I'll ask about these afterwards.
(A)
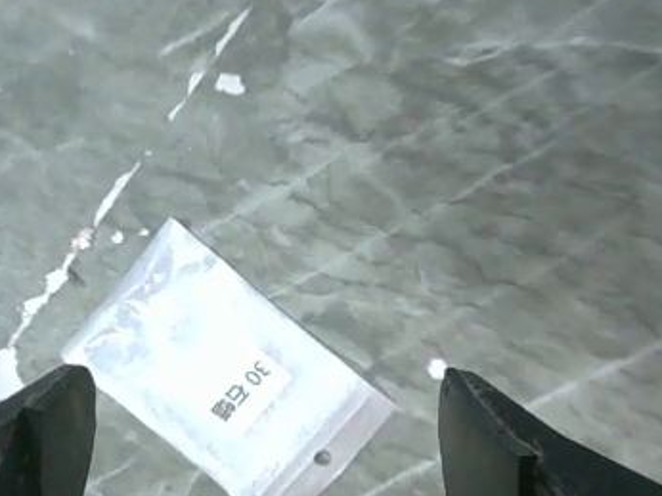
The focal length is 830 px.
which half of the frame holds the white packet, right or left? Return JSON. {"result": "left"}
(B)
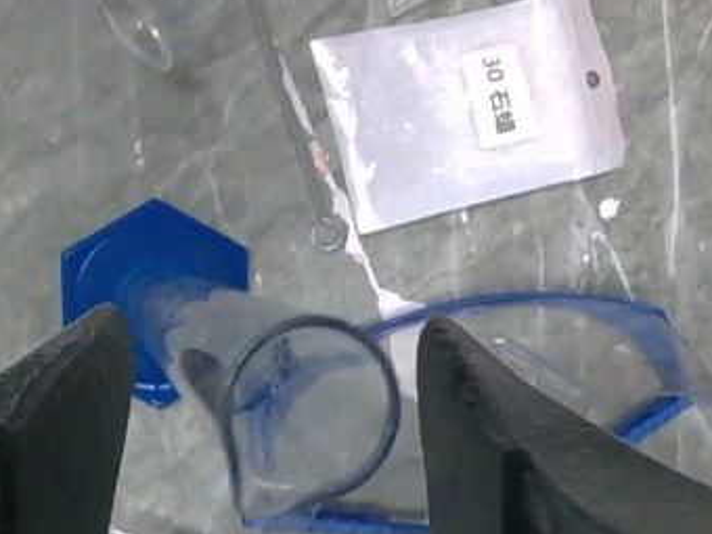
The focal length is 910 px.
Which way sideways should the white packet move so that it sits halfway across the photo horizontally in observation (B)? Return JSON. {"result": "left"}
